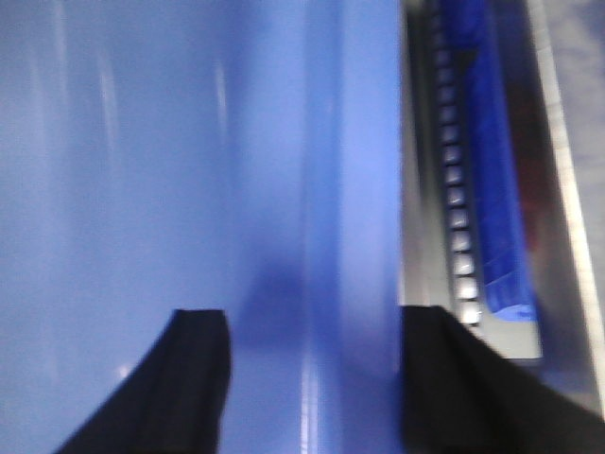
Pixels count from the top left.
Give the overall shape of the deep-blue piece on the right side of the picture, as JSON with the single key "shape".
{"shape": "long, narrow strip"}
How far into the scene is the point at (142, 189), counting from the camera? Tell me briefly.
Approximately 20.7 cm.
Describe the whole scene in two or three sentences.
A smooth, light-to-medium blue surface fills most of the left and middle of the view, with two dark, blurred gripper fingertips at the bottom. To the right, a line of small, shiny, pale bumps runs beside a narrow deep-blue strip over a greyish surface. Pale grey, out-of-focus material fills the far right edge.
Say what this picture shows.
A blurry close-up shows a large, smooth blue object near two dark gripper fingertips, with a narrow deep-blue piece and a row of small shiny bumps to its right.
